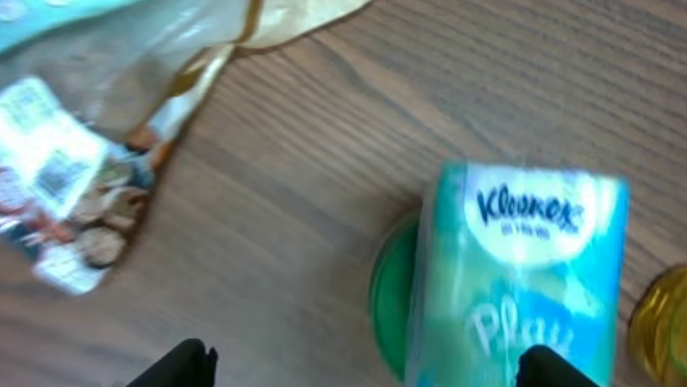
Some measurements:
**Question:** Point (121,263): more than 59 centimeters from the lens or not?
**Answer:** Nope.

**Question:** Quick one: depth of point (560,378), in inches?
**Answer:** 3.0 inches.

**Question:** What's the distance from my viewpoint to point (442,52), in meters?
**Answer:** 0.248 meters.

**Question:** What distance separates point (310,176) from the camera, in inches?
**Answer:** 9.8 inches.

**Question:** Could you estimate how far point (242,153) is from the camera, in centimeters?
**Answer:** 25.1 centimeters.

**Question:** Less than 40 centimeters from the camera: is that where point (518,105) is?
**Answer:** Yep.

